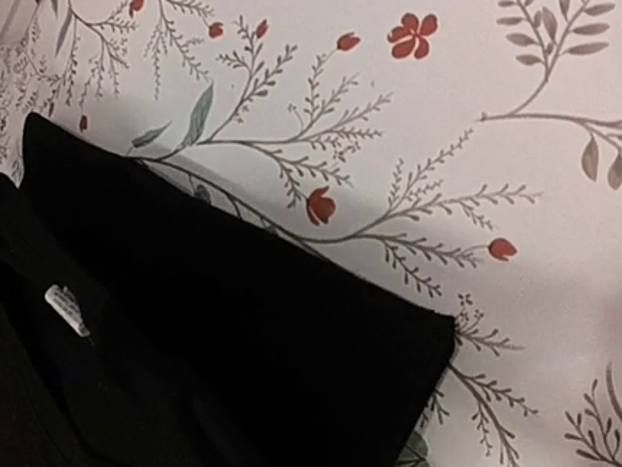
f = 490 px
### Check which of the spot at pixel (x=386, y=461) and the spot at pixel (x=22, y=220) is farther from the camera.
The spot at pixel (x=22, y=220).

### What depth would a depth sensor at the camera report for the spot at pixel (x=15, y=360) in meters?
0.238 m.

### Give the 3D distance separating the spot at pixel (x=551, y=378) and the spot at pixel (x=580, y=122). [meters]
0.063 m.

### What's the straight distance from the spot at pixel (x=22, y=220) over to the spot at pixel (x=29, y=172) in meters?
0.086 m.

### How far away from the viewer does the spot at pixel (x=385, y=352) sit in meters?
0.131 m.

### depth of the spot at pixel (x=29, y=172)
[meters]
0.274 m.

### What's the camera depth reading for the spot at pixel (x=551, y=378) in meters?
0.108 m.

